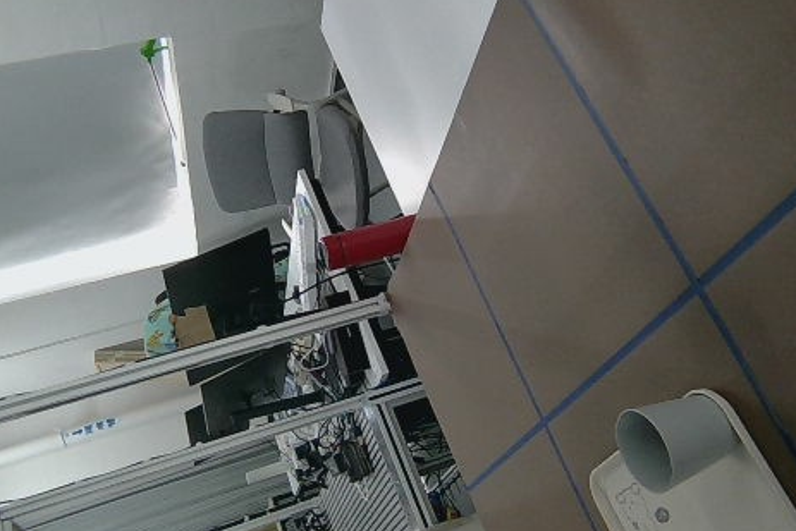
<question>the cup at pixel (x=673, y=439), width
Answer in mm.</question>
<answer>The estimated width of the cup at pixel (x=673, y=439) is 66 mm.</answer>
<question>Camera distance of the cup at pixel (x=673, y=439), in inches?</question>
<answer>In this image, the depth of the cup at pixel (x=673, y=439) is roughly 26.7 in.</answer>
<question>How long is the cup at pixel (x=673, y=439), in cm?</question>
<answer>A ruler laid along the cup at pixel (x=673, y=439) would read about 9.8 cm.</answer>
